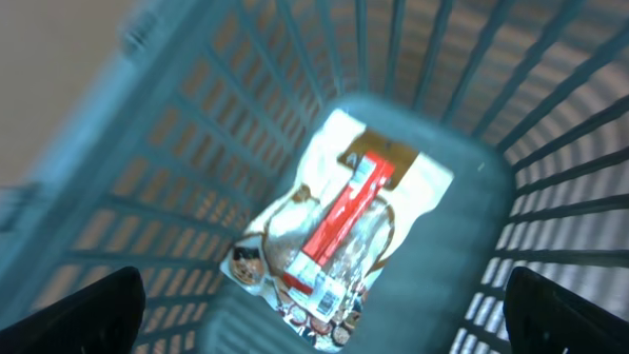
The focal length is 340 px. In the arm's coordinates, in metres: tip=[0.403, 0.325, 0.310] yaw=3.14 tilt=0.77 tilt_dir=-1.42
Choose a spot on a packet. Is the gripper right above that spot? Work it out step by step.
Packet: pixel (307, 259)
Going straight down, the gripper lands at: (353, 276)
Gap right in the picture ≈ -0.046 m
Gap up in the picture ≈ 0.016 m
Picture right, in the arm's axes = (cos(yaw), sin(yaw)) = (cos(3.14), sin(3.14)) = (-1.000, 0.002)
Picture up, in the arm's axes = (-sin(yaw), cos(yaw)) = (-0.002, -1.000)
Move = gap right × picture right + gap up × picture up = -0.046 × (-1.000, 0.002) + 0.016 × (-0.002, -1.000) = (0.046, -0.016) m
Goal = tip + move = (0.403, 0.325) + (0.046, -0.016) = (0.449, 0.309) m
Distance to move = √(0.046² + (-0.016)²) = 0.049 m
Lined up (within 0.02 m)? 0.049 ≥ 0.02, so no
